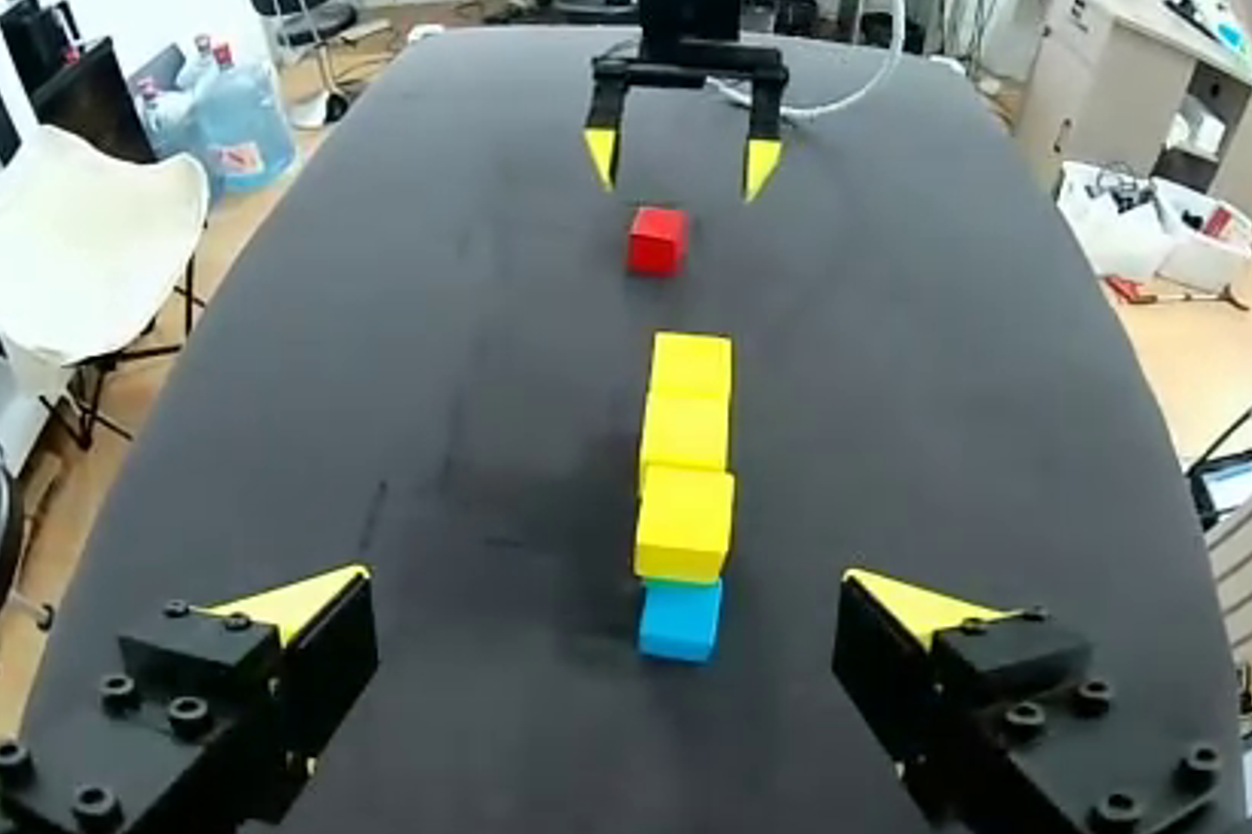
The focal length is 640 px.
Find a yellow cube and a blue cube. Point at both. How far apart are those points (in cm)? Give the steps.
Yellow cube: pixel (683, 528), depth ≈ 20.5 cm
Blue cube: pixel (683, 613), depth ≈ 23.9 cm
Difference across the image ≈ 4.7 cm
Depth difference = 23.9 − 20.5 = 3.4 cm
Straight-line distance = √(difference across the image² + depth difference²) = √(4.7² + 3.4²) = 5.8 cm
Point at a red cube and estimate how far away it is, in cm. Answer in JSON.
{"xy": [656, 238], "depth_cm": 39.5}
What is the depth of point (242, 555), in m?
0.283
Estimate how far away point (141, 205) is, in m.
1.078
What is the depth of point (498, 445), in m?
0.331
